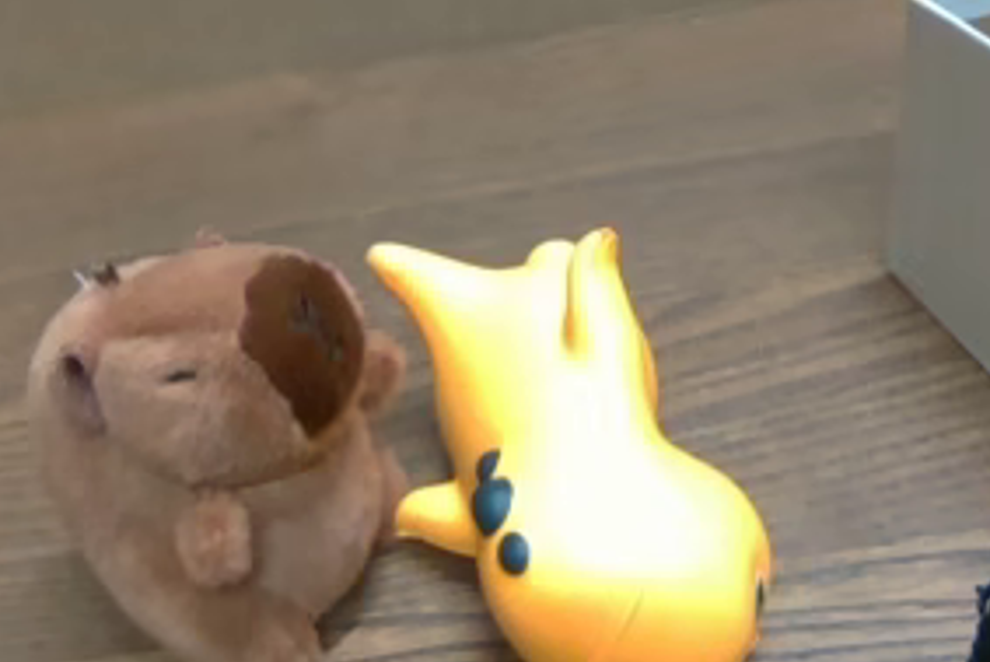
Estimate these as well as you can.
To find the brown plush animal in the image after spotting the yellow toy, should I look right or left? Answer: left
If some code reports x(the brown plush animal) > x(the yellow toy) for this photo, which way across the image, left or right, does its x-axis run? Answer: left
